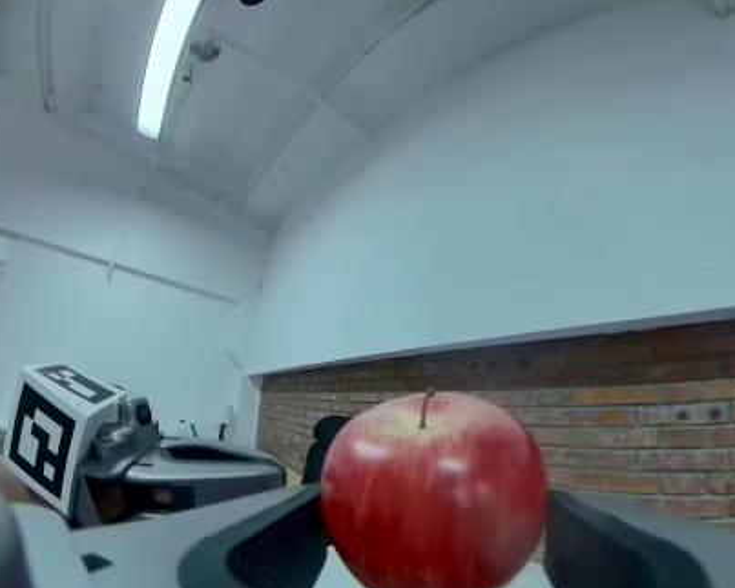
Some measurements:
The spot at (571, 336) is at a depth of 25.5 inches.
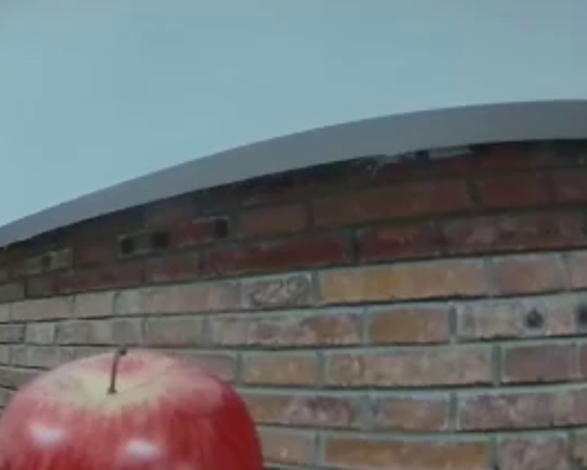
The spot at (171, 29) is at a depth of 20.6 inches.
